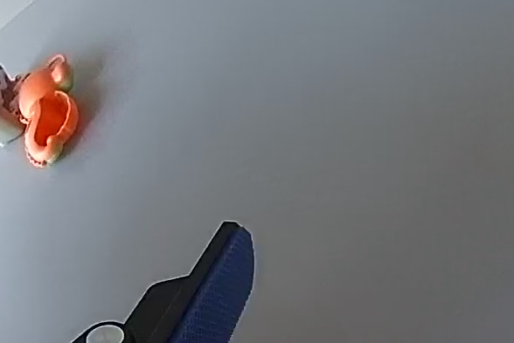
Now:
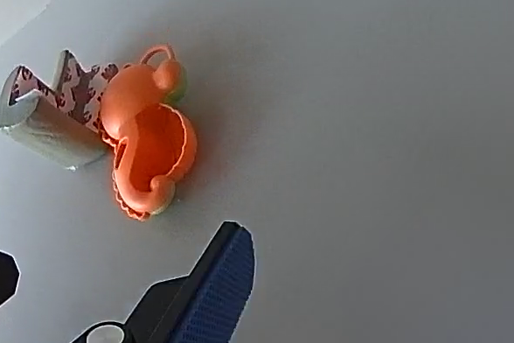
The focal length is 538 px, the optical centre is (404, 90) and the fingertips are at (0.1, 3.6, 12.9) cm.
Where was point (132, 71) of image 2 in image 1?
[39, 72]
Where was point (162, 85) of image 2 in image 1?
[57, 79]
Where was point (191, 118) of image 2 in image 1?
[78, 101]
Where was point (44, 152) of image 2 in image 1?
out of view
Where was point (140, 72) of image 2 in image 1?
[43, 72]
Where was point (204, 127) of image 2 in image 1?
[85, 108]
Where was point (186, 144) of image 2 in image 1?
[69, 115]
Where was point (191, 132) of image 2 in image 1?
[75, 109]
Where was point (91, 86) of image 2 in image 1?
[14, 89]
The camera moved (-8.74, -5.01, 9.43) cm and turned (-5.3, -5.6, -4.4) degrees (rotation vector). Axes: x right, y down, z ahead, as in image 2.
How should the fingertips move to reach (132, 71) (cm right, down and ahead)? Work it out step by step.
In image 1: (39, 72)
Lens distortion: too large to triangulate
Depth by eye ≈ 22.6 cm
Right of the camera ≈ -12.6 cm
Down from the camera ≈ -0.9 cm
Offset = (right, down, depth) - fingertips = (-12.6, -0.9, 22.6) - (0.1, 3.6, 12.9) = (-12.7, -4.5, 9.7) cm
Between the fingers? no
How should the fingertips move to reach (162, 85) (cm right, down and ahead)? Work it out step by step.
In image 1: (57, 79)
Lens distortion: too large to triangulate
Depth by eye ≈ 22.3 cm
Right of the camera ≈ -10.8 cm
Down from the camera ≈ -0.2 cm
Offset = (right, down, depth) - fingertips = (-10.8, -0.2, 22.3) - (0.1, 3.6, 12.9) = (-10.9, -3.8, 9.4) cm
Between the fingers? no
